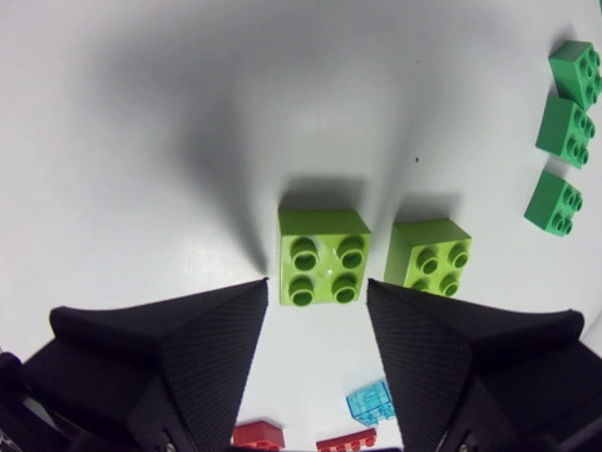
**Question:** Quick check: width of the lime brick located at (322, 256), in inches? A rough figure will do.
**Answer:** A gripper closing on the lime brick located at (322, 256) needs an opening of about 1 inch.

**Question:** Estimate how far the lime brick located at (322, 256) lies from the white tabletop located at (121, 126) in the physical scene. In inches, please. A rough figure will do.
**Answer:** Straight-line distance, the white tabletop located at (121, 126) to the lime brick located at (322, 256): 3 inches.

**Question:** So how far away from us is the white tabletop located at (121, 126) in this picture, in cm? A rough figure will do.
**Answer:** The camera is separated from the white tabletop located at (121, 126) by 8 centimetres.

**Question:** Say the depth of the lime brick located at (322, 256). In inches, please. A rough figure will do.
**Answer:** The z-distance from the camera to the lime brick located at (322, 256) is 4 inches.

